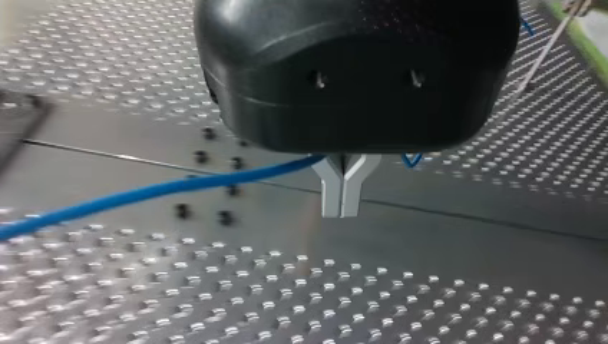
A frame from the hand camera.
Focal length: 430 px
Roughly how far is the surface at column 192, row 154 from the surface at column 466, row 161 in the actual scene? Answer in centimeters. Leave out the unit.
26.5
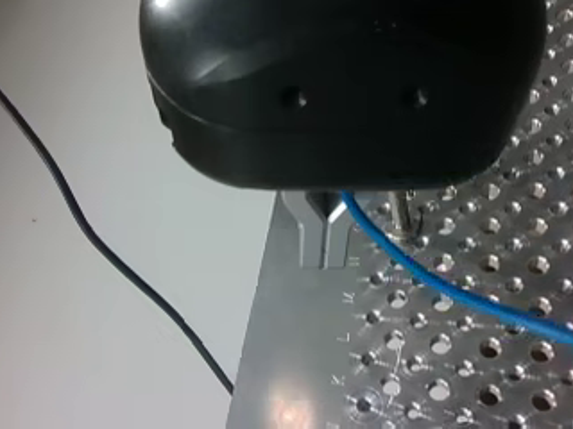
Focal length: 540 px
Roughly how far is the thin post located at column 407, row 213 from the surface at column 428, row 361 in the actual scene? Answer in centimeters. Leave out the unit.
7.0
